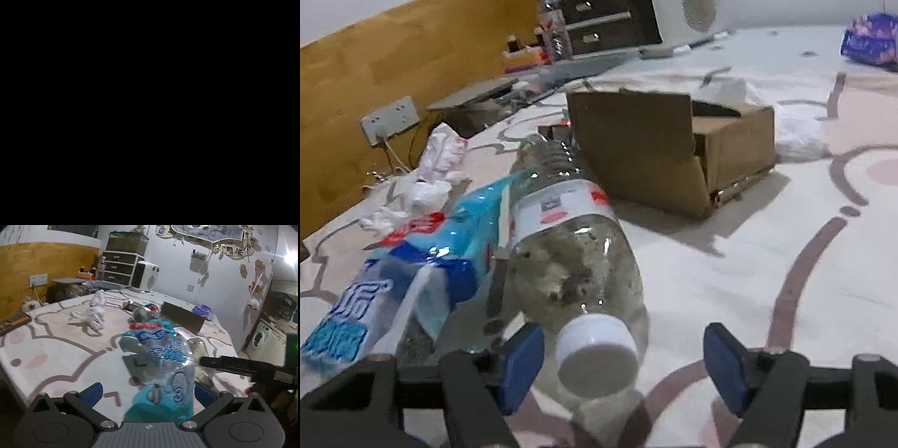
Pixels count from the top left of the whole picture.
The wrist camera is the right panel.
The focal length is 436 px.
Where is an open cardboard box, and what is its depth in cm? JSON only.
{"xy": [663, 152], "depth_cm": 29.9}
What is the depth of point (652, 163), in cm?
31.3
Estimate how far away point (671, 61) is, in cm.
84.3
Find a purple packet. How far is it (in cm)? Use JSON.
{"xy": [882, 44], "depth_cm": 50.4}
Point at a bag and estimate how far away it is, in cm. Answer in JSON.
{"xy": [413, 269], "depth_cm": 20.6}
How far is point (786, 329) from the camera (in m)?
0.200
